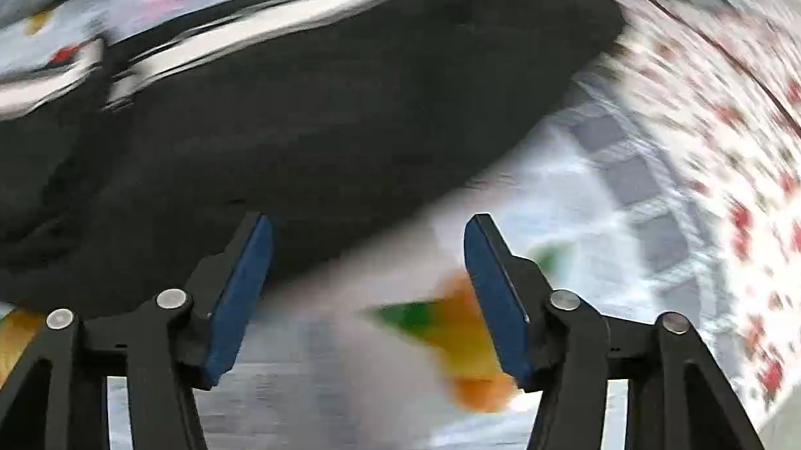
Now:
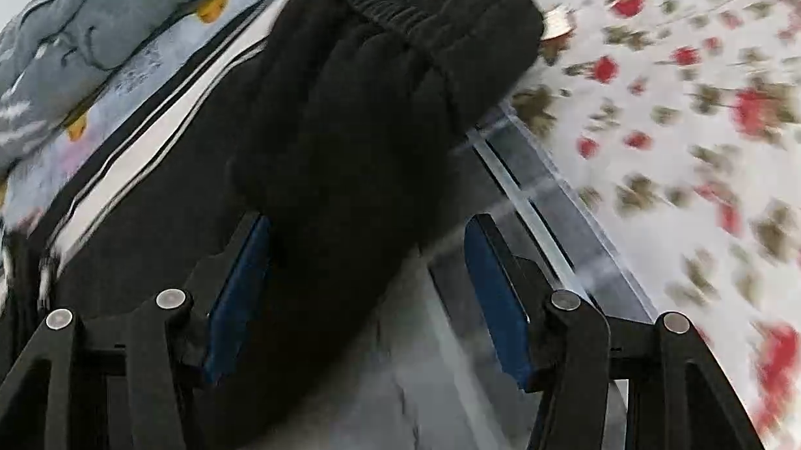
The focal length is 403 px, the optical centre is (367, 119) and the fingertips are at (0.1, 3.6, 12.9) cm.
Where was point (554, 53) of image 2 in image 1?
[620, 55]
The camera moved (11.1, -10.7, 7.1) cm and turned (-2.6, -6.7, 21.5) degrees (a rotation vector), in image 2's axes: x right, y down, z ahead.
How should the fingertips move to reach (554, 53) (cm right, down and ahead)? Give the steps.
In image 1: (620, 55)
Lens distortion: too large to triangulate
Depth ≈ 17.0 cm
Right of the camera ≈ 8.6 cm
Down from the camera ≈ -3.0 cm
From the fingertips = (right, down, depth) − fingertips = (8.6, -3.0, 17.0) − (0.1, 3.6, 12.9) = (8.5, -6.6, 4.1) cm
Would closing now pinch that exact spot? no
